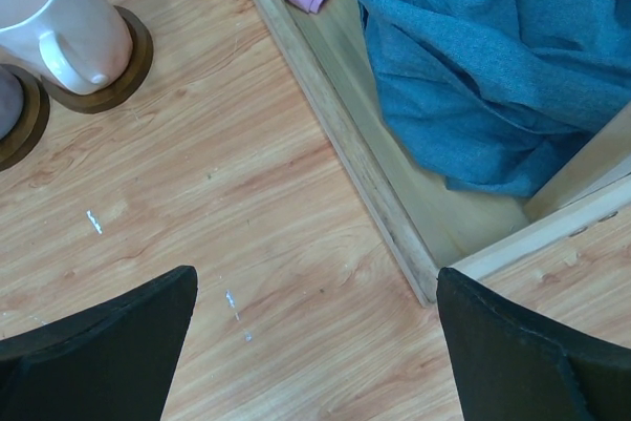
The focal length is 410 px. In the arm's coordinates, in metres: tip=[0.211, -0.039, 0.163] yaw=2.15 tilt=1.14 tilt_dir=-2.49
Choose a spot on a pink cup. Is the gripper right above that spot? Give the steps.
Pink cup: pixel (59, 28)
Where the gripper would land: (353, 307)
Gap right in the image ~ -0.208 m
Gap up in the image ~ 0.196 m
Image right, in the arm's axes = (cos(yaw), sin(yaw)) = (cos(2.15), sin(2.15)) = (-0.547, 0.837)
Image up, in the arm's axes = (-sin(yaw), cos(yaw)) = (-0.837, -0.547)
Move = gap right * image right + gap up * image up = -0.208 * (-0.547, 0.837) + 0.196 * (-0.837, -0.547) = (-0.050, -0.281) m
New position = tip + move = (0.211, -0.039) + (-0.050, -0.281) = (0.161, -0.320) m
Length of the move = sqrt((-0.050)**2 + (-0.281)**2) = 0.285 m
Lined up (within 0.02 m)? 0.285 >= 0.02, so no
